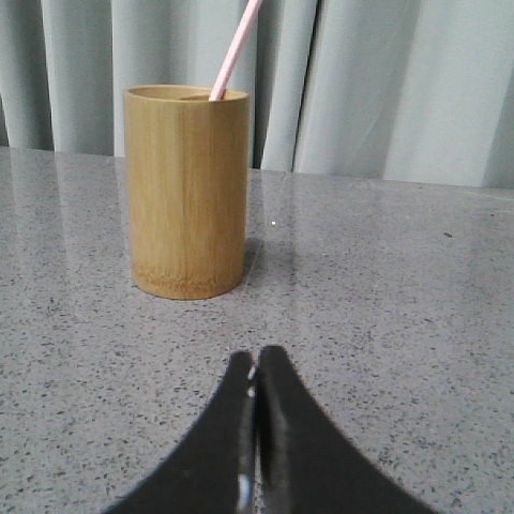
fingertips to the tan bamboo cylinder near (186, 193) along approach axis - 21cm
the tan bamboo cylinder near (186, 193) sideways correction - 5cm to the left
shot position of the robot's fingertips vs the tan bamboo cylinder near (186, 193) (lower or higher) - lower
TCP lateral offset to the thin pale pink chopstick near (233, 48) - 2cm to the left
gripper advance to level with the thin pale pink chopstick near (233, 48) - 29cm
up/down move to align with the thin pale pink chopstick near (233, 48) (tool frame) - 7cm up
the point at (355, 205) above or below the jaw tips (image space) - above
